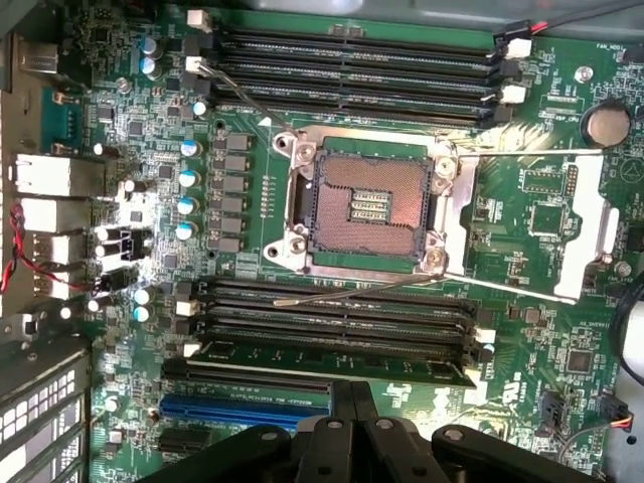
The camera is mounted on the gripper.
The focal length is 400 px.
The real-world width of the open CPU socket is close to 8.6 cm.
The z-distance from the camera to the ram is 20.3 cm.
